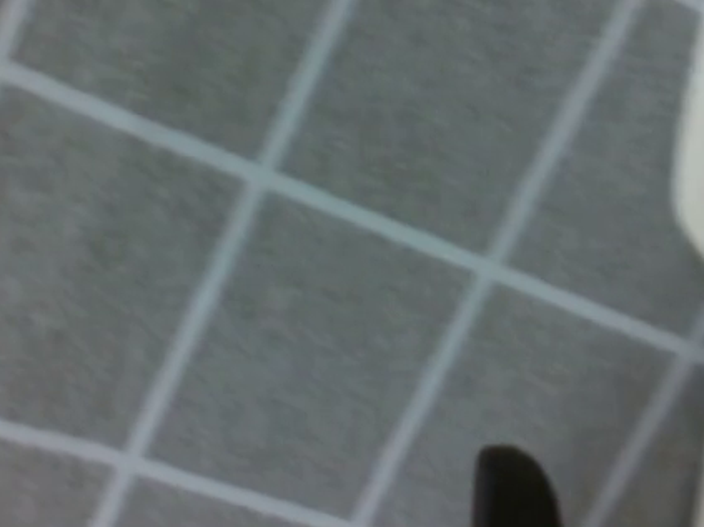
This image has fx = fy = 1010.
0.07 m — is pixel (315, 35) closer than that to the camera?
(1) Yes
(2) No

2

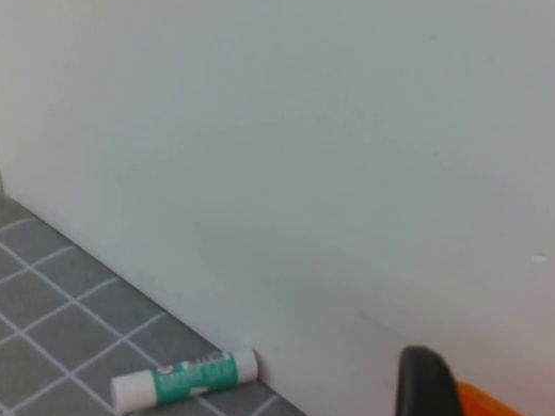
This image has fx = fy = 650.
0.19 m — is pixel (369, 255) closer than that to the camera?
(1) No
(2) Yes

1

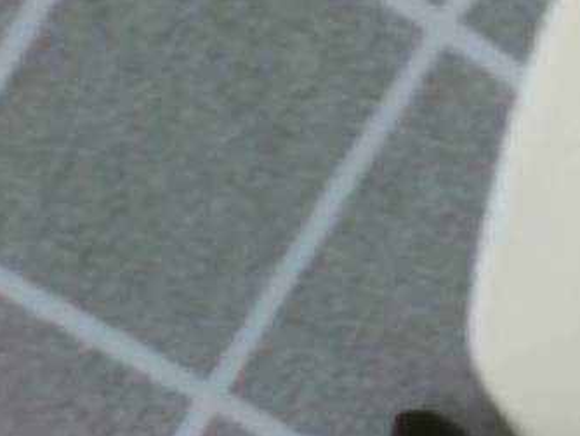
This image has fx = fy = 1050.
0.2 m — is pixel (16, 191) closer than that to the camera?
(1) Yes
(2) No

1

